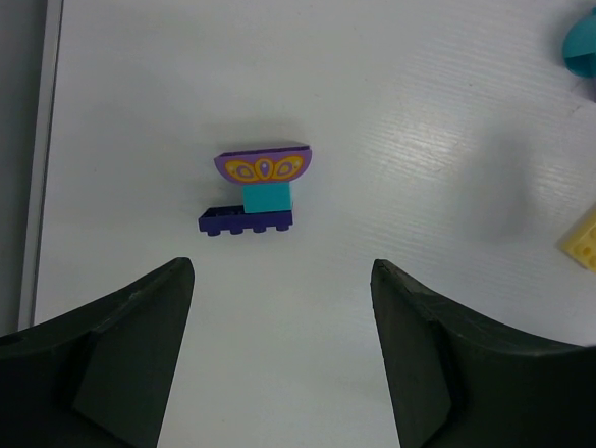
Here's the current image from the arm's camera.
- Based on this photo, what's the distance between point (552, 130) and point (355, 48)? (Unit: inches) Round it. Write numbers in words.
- six inches
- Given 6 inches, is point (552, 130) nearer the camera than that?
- no
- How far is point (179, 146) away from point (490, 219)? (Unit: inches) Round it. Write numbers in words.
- nine inches
